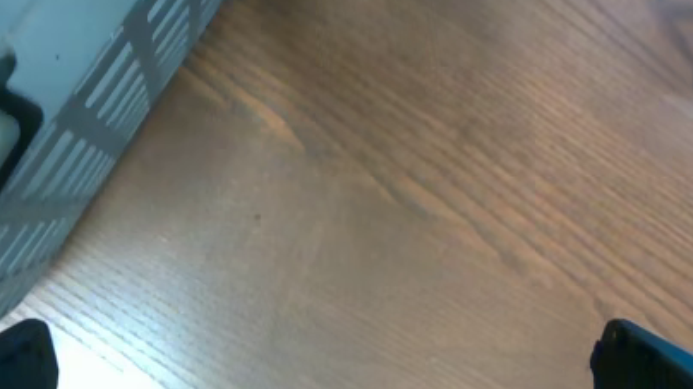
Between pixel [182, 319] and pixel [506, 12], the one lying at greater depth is pixel [506, 12].
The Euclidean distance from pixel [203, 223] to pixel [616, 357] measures 0.312 m.
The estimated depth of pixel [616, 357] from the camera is 0.089 m.
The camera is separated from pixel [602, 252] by 0.429 m.
